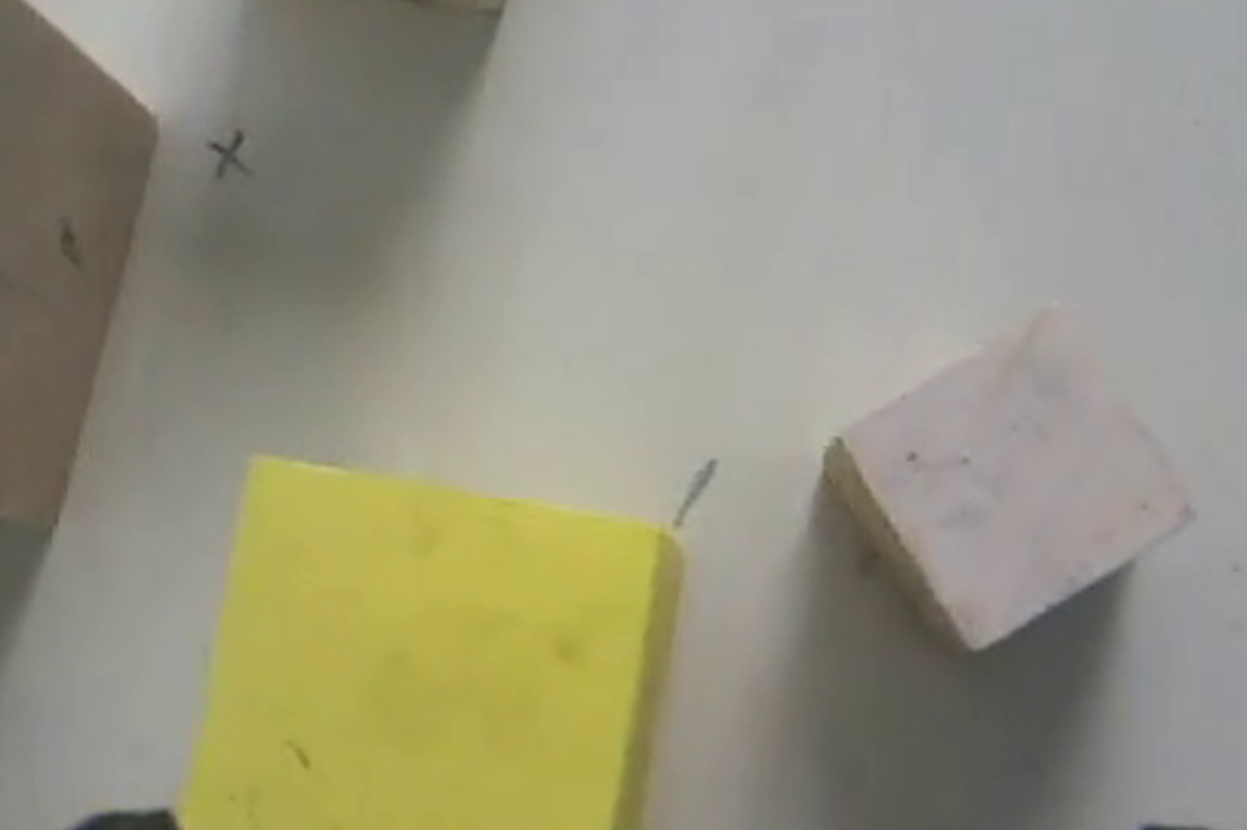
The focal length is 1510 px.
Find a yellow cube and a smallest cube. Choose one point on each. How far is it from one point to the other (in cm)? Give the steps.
Yellow cube: pixel (437, 659), depth ≈ 20.8 cm
Smallest cube: pixel (1005, 487), depth ≈ 22.6 cm
Gap across the image ≈ 8.6 cm
Depth gap = 22.6 − 20.8 = 1.8 cm
Distance = √(gap across the image² + depth gap²) = √(8.6² + 1.8²) = 8.8 cm
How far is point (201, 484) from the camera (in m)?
0.274
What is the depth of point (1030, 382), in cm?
22.8
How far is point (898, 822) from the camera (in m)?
0.261
